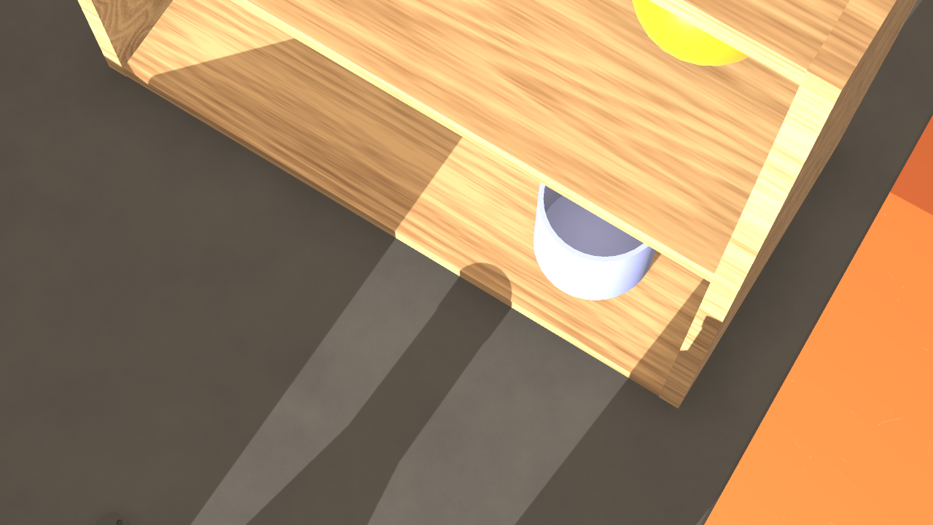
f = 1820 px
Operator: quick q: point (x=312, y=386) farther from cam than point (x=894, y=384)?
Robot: No
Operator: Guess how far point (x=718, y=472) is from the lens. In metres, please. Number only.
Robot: 1.093
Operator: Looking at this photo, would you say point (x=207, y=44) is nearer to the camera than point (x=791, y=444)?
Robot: Yes
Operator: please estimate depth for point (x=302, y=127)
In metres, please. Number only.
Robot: 1.144
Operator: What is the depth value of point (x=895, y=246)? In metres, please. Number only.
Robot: 2.090
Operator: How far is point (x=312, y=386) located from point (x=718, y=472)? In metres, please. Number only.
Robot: 0.251
